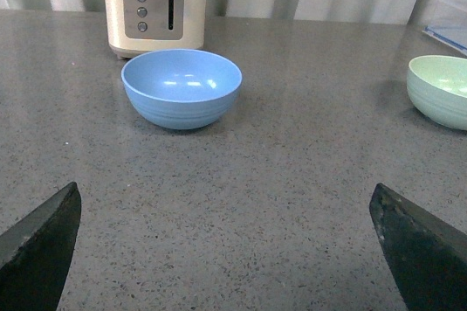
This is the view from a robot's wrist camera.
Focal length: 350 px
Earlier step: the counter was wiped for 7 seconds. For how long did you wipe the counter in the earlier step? 7 seconds
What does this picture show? It shows a grey speckled countertop with a blue bowl, a pale green bowl at the right edge and part of a cream appliance behind, seen between two dark gripper fingers.
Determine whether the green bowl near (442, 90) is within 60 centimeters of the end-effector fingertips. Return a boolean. true
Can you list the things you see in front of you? Blue bowl, green bowl, cream appliance, grey countertop
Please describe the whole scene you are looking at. My two dark gripper fingers are in view over a grey speckled countertop. A blue bowl sits in front of a cream appliance with buttons, and a pale green bowl is partly cut off at the right edge. The middle of the counter between my fingers is clear.
